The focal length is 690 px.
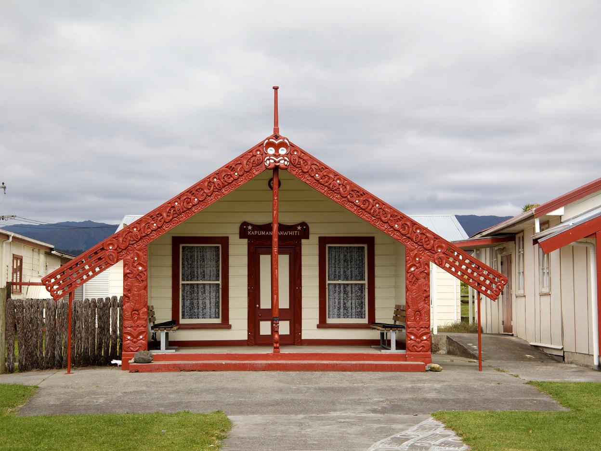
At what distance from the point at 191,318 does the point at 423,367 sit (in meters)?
5.21

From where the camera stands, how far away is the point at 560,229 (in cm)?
1312

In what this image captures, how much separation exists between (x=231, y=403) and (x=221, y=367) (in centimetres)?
277

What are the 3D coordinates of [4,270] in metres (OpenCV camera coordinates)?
(-10.52, 1.60, 24.56)

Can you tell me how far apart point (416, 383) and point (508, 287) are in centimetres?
897

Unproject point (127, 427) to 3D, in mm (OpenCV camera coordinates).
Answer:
(-2040, 2387, 8178)

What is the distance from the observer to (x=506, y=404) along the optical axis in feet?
32.6

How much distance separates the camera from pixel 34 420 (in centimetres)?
862

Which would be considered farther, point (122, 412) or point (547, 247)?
point (547, 247)

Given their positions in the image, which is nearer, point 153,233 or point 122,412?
point 122,412

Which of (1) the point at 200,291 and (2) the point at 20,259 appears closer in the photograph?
(1) the point at 200,291

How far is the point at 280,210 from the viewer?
15.3m

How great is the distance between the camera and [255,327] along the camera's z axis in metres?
15.1

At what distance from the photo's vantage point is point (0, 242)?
2420 centimetres

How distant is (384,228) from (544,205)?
3.54 meters

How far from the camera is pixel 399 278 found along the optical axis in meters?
14.9

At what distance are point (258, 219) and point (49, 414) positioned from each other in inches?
279

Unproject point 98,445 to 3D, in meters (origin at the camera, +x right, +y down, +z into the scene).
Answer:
(-2.15, 2.35, 7.38)

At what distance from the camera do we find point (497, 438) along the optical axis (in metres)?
7.80

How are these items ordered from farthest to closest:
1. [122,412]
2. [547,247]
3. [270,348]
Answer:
[270,348] → [547,247] → [122,412]

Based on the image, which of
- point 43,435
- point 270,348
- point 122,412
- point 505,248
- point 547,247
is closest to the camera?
point 43,435

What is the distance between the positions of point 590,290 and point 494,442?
251 inches

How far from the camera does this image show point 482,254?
895 inches
